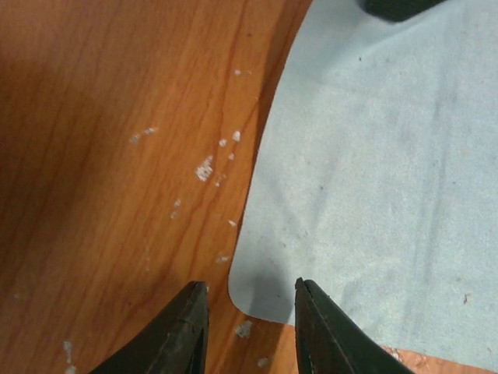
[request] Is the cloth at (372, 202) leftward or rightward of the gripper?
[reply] right
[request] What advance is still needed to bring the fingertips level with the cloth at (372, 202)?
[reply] 2.5 cm
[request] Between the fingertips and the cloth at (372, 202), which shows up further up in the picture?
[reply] the cloth at (372, 202)
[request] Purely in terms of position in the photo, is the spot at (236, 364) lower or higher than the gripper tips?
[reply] lower
